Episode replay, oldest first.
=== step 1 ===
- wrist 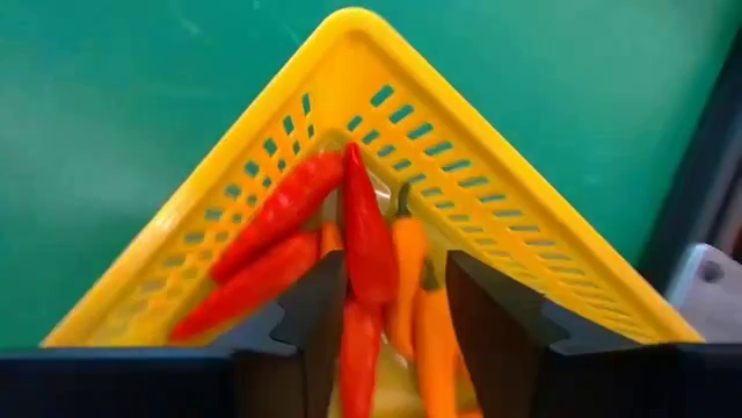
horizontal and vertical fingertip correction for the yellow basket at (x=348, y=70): Left 1.6cm / up 5.5cm
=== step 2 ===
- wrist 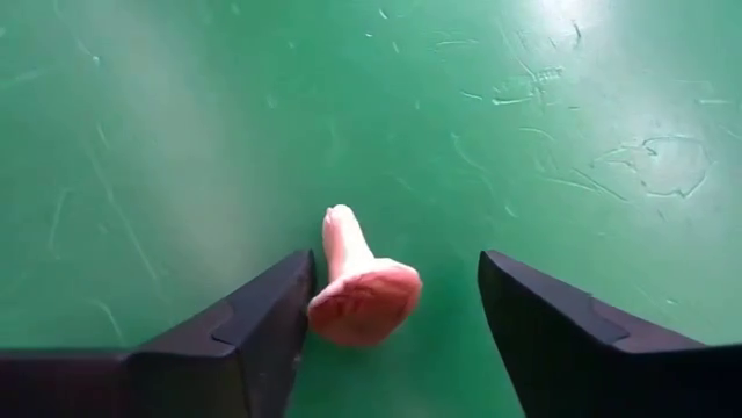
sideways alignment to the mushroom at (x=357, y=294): Left 1.3cm
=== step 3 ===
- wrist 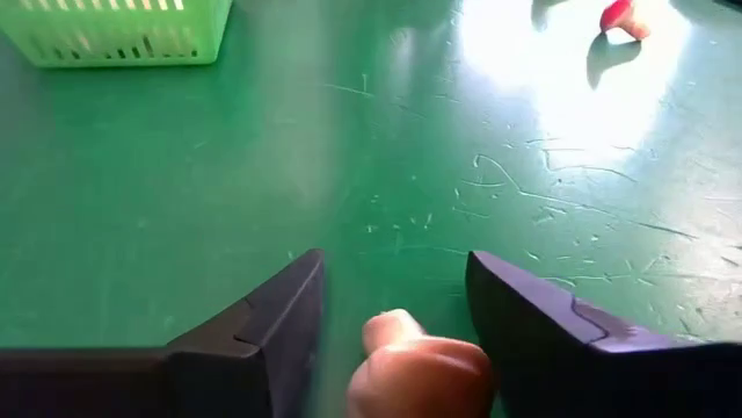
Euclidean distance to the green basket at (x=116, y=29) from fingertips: 18.7cm
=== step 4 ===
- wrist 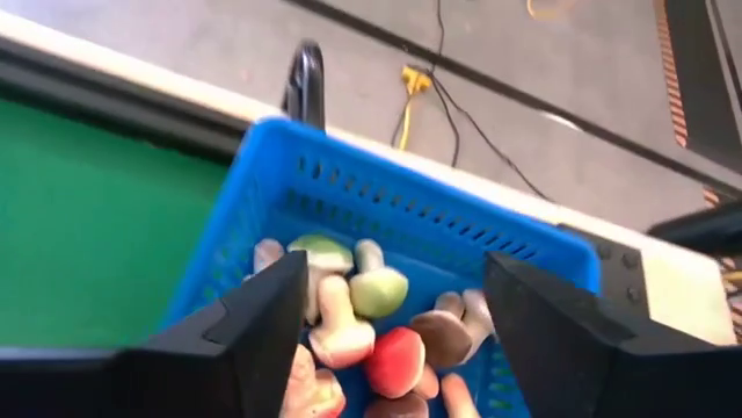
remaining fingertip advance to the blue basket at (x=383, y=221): 6.6cm
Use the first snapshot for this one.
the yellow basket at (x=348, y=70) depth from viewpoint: 9.4cm
